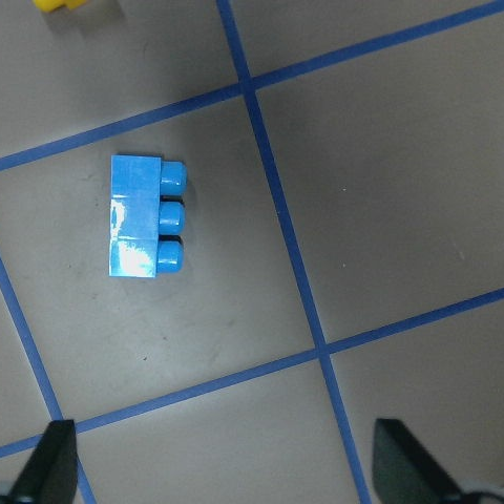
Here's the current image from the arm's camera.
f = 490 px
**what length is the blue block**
91 mm

